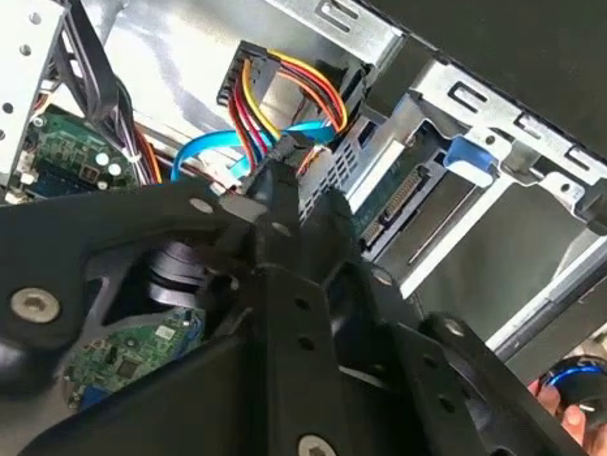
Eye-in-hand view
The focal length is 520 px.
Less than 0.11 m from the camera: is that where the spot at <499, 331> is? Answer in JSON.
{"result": false}
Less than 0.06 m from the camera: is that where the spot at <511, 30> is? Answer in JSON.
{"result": false}
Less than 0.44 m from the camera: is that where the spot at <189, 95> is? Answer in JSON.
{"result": true}
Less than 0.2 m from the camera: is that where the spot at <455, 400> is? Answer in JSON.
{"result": true}
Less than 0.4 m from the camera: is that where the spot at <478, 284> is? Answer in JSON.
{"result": true}
